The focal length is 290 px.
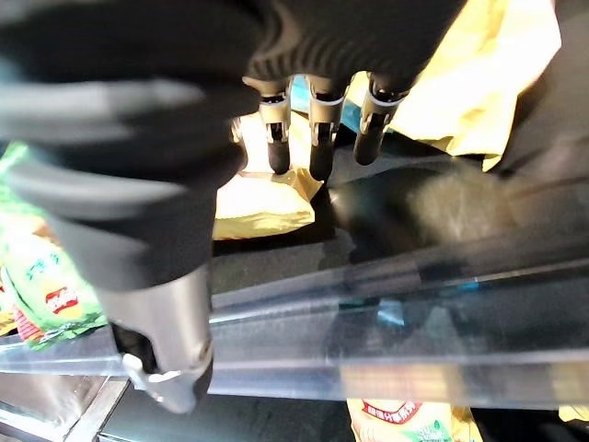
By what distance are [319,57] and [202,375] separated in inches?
3.70

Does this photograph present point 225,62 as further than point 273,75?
No

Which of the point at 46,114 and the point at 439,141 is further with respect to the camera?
the point at 439,141

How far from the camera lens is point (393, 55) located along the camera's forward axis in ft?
0.241

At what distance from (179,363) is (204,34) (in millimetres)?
80

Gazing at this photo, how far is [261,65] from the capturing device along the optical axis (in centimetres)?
7.0

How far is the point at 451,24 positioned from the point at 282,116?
0.283ft

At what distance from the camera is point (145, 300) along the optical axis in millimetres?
69

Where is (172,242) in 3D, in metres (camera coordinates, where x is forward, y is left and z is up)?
(0.061, 0.023, -0.002)

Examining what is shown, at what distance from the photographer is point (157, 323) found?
7.4 centimetres

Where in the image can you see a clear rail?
[368,296]

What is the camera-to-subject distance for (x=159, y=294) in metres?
0.069

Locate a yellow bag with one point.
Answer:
[268,199]

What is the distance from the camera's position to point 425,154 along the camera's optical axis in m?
0.181

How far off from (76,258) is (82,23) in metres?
0.043

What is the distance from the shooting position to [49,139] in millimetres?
44

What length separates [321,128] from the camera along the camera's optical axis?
5.85 inches

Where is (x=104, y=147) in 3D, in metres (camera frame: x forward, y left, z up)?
(0.046, 0.028, 0.014)

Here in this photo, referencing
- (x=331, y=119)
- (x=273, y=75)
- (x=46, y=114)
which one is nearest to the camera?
(x=46, y=114)
